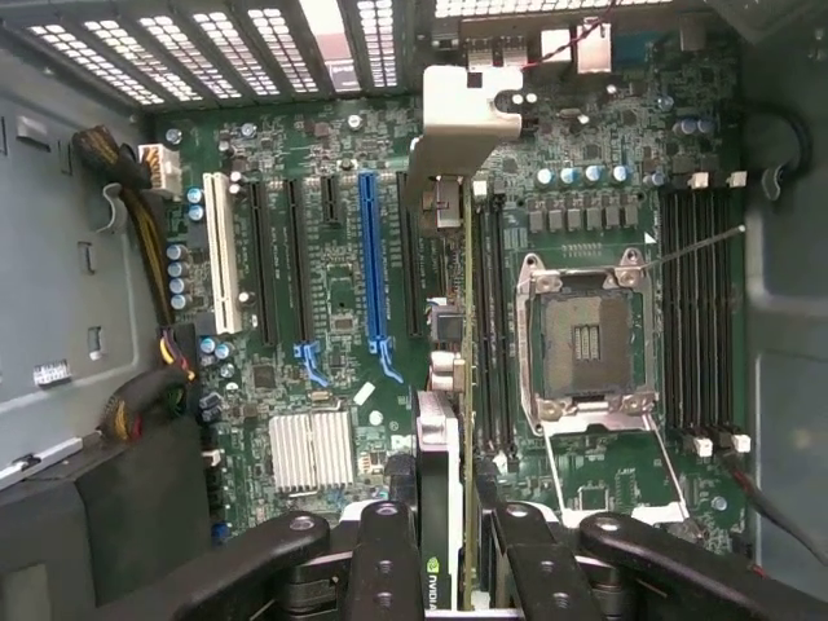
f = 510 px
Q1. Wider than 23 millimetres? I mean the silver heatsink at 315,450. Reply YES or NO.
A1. YES.

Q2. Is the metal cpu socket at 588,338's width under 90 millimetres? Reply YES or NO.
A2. YES.

